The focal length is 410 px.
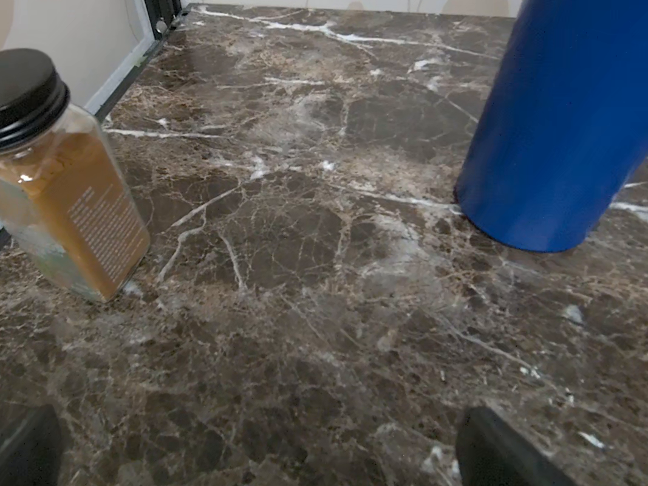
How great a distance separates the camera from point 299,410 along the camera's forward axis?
174 mm

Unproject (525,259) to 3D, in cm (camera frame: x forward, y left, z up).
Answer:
(22.3, -9.6, -0.6)

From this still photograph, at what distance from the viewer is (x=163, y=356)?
0.181 metres

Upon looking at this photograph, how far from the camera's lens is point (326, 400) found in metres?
0.177

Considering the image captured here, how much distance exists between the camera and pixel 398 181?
24.9cm

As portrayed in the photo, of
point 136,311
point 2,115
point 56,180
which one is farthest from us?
point 136,311

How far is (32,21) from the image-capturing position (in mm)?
273

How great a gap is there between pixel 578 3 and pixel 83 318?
23.2 cm

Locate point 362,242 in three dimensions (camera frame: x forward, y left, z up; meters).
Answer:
(0.223, -0.018, 0.001)

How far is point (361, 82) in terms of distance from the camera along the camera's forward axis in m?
0.308

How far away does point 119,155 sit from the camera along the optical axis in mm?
255

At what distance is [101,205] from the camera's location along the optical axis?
0.163m

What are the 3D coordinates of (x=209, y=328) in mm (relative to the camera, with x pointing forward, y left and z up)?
(190, 55, -37)

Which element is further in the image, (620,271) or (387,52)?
(387,52)

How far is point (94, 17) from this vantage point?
0.337m

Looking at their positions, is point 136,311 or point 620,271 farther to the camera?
point 620,271

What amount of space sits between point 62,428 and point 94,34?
1.086 ft

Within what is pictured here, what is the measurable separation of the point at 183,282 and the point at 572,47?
7.25 inches

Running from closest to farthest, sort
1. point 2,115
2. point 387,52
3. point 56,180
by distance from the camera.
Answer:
point 2,115 → point 56,180 → point 387,52

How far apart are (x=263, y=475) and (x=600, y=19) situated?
0.186m

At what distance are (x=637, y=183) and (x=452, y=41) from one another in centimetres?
16.5

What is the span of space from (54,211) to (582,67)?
19.7 cm

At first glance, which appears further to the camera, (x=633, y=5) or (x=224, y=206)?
(x=224, y=206)
